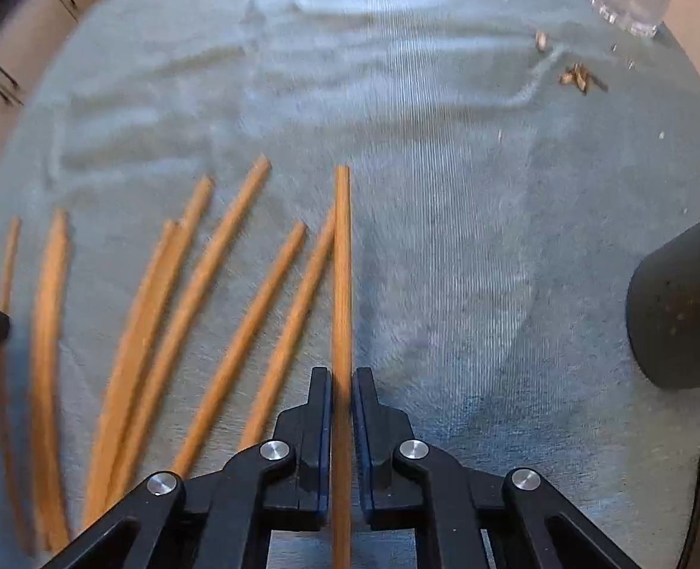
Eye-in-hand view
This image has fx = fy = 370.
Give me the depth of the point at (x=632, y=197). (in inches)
Estimated at 6.1 inches.
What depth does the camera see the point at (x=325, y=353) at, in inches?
The camera is 6.0 inches from the point at (x=325, y=353).
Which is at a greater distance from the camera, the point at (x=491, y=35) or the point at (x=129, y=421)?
The point at (x=491, y=35) is deeper.
